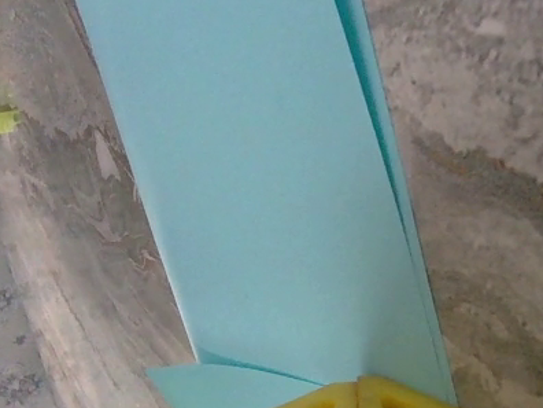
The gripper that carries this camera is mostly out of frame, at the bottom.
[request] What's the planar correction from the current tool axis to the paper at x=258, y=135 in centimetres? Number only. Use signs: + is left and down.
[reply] 1.8, -4.2
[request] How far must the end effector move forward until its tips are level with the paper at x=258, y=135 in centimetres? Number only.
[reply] 2.4
